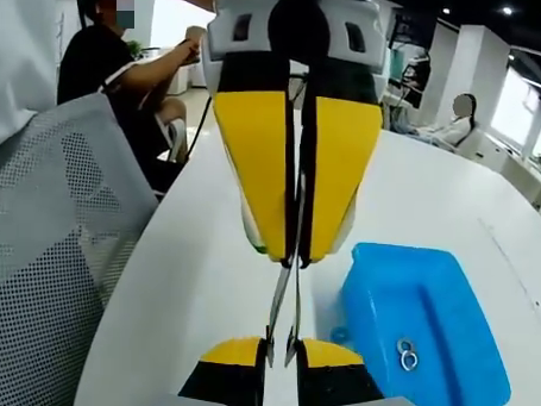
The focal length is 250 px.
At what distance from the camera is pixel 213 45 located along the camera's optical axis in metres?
0.08

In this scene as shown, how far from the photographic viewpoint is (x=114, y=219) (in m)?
0.25

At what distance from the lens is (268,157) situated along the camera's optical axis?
0.07m

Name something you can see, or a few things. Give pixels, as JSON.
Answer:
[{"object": "tweezers", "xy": [280, 293]}]

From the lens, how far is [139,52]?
9.696 feet

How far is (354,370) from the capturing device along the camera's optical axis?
69 mm

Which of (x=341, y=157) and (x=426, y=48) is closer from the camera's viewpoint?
(x=341, y=157)

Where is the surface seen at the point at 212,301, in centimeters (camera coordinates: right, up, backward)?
(-5.1, -8.3, -19.8)

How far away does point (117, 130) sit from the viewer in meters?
0.24

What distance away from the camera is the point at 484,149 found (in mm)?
2439

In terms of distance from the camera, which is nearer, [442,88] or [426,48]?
[426,48]

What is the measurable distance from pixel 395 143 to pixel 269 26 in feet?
2.30

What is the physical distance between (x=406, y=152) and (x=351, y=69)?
65.1 centimetres

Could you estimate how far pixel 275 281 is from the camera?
225 millimetres

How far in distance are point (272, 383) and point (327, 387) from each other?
11.1 cm

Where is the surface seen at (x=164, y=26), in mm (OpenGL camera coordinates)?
(-1915, 3176, -3388)

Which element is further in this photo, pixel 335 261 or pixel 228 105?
pixel 335 261

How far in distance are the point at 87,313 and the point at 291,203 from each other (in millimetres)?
246
